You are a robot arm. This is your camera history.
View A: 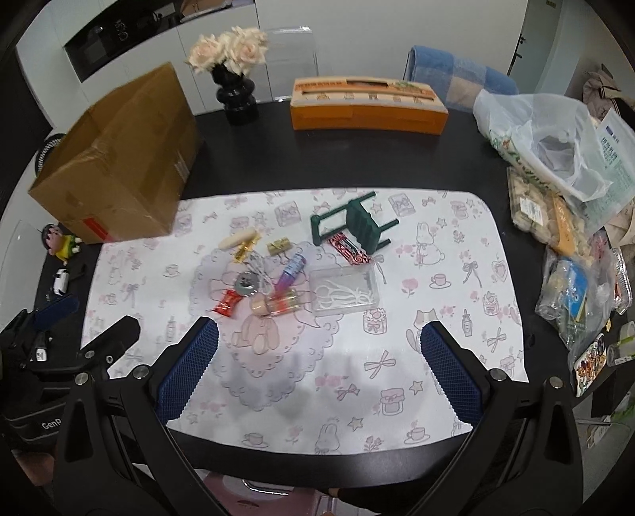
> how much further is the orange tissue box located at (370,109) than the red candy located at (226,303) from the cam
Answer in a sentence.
It's 4.8 inches farther away.
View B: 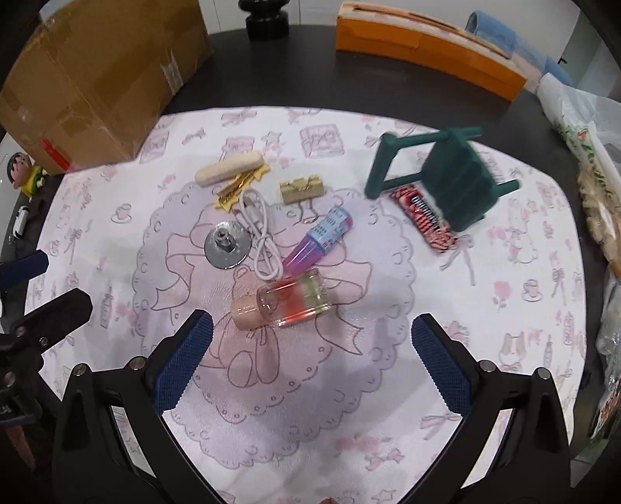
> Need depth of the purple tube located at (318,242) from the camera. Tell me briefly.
Estimated at 6.0 inches.
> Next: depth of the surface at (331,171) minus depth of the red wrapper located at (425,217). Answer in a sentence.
I'd say 1.1 inches.
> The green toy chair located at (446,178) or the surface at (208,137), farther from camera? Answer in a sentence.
The surface at (208,137) is further away.
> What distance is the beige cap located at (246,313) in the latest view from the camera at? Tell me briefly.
Approximately 5.4 inches.
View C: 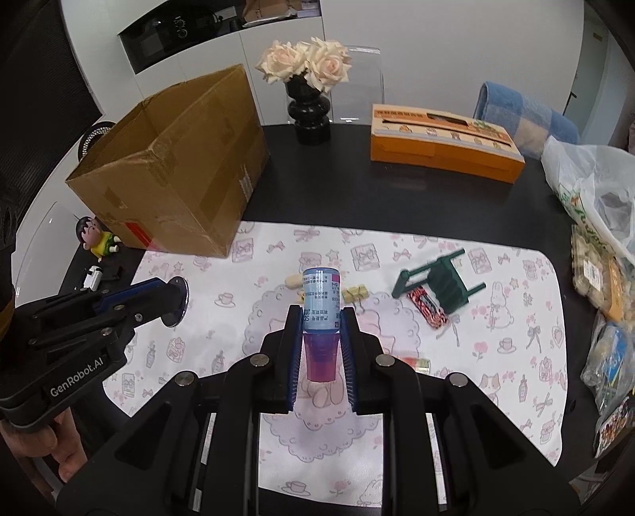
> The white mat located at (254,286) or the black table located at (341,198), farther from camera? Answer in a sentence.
The black table is the more distant one.
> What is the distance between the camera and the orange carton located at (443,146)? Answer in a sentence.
The orange carton located at (443,146) sits about 15.1 inches away.
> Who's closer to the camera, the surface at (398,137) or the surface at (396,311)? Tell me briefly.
Going with the surface at (396,311).
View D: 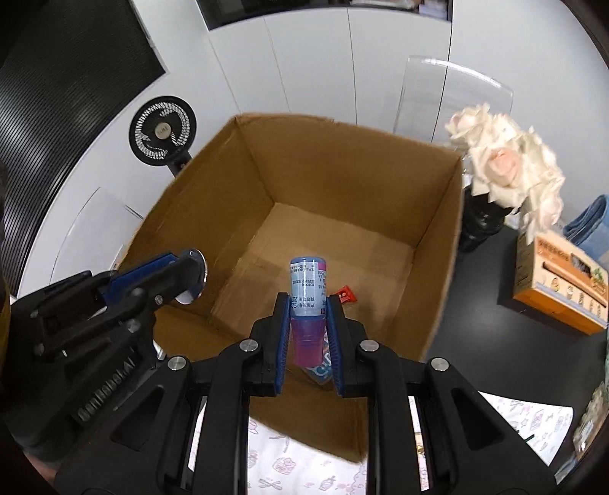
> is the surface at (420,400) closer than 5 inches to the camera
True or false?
true
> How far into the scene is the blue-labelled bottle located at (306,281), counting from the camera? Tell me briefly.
4.5 inches, roughly.
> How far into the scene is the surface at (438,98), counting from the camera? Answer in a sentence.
It's 30.4 inches away.
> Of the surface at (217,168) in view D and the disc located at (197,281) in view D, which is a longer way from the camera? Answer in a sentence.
The surface at (217,168) in view D is farther.
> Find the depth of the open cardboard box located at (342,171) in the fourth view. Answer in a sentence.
Its depth is about 11.4 inches.
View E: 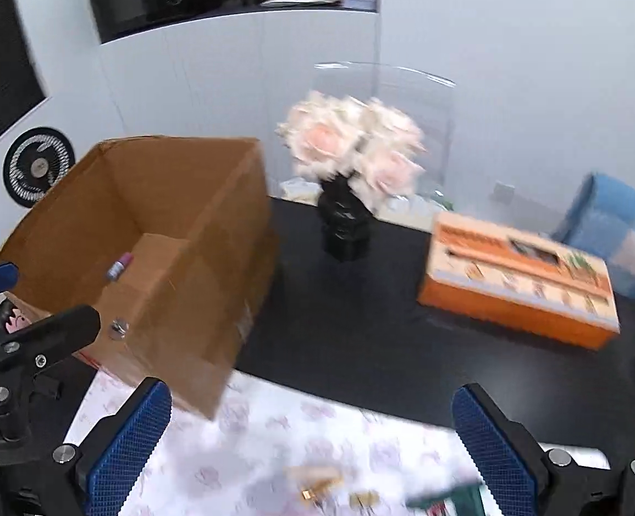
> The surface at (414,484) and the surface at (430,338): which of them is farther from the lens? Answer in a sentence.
The more distant is the surface at (430,338).
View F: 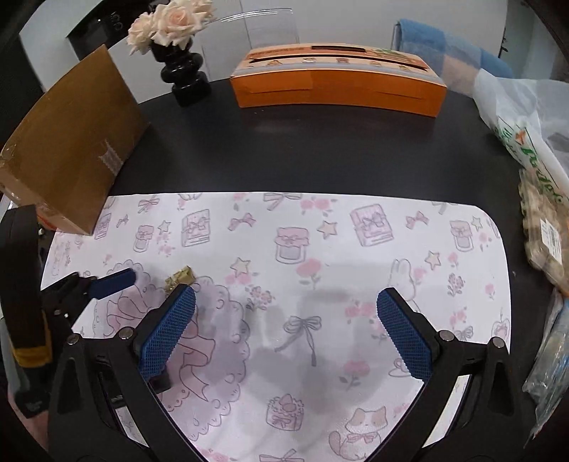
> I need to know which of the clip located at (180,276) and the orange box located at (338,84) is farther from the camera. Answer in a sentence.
The more distant is the orange box.
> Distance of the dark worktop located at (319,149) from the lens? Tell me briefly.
10.1 inches, roughly.
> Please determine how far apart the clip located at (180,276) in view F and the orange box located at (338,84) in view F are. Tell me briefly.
About 12.6 inches.
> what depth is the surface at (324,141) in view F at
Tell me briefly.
Close to 10.3 inches.
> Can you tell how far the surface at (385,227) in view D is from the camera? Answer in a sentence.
I'd estimate 14.1 inches.
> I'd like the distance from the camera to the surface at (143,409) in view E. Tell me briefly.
About 3.3 inches.
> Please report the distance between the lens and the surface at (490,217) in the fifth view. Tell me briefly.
Looks like 52.0 inches.
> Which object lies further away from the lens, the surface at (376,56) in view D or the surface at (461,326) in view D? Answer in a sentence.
The surface at (376,56) in view D sits farther back.
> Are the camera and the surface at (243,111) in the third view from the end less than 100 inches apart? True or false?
true
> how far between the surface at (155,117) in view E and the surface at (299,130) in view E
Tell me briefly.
Looks like 53.7 inches.
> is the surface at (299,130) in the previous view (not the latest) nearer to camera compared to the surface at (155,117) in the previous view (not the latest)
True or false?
true
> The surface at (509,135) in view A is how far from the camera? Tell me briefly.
Somewhere near 14.5 inches.
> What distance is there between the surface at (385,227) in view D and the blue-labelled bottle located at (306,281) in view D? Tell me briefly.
11.0 inches
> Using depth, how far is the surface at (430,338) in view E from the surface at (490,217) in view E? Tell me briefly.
43.1 inches
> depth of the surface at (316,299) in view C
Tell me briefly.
4.4 inches, roughly.
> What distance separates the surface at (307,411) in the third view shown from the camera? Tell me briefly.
Looks like 9.7 inches.
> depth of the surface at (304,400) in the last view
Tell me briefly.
Depth: 5.4 inches.
